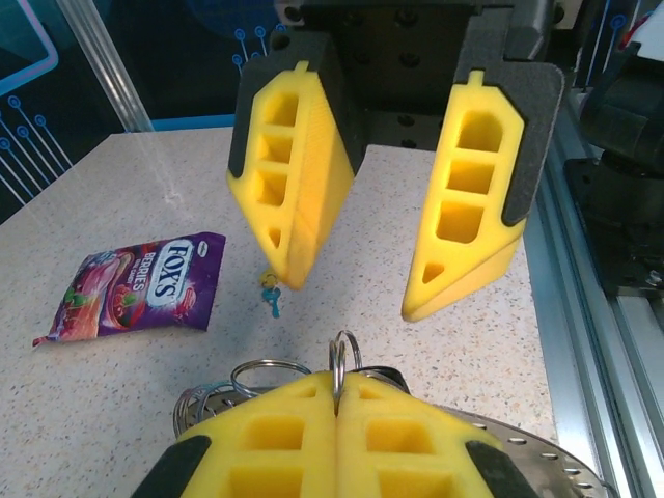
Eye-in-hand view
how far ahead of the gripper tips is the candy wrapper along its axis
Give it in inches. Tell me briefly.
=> Close to 10.3 in.
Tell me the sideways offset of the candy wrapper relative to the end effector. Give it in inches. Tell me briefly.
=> 7.1 in left, more or less.
